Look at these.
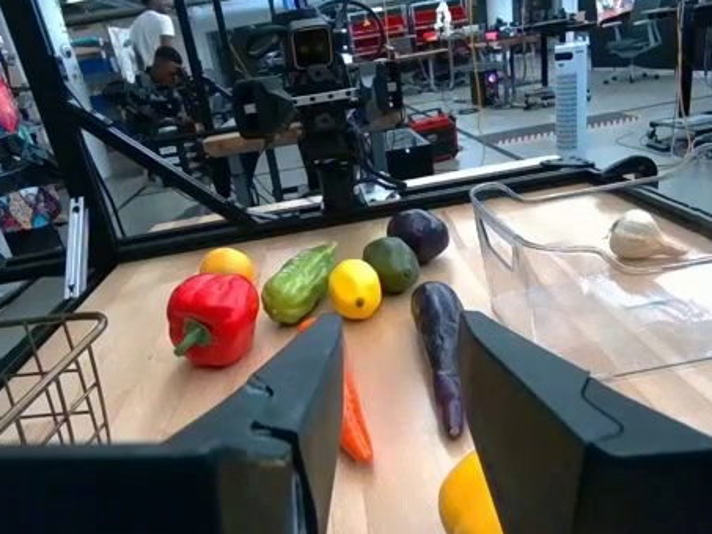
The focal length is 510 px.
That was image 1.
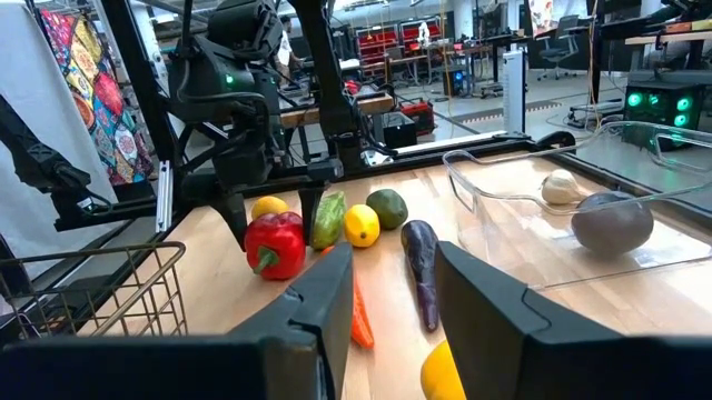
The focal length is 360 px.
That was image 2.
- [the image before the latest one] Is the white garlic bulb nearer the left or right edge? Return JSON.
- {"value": "right"}
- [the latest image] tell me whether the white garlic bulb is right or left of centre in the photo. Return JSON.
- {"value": "right"}
